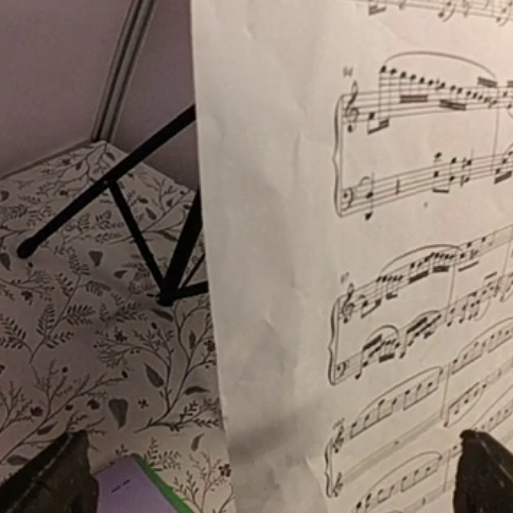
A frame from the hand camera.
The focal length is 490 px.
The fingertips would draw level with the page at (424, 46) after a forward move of 5.0 centimeters.
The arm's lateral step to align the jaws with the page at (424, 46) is 3.4 centimeters right.
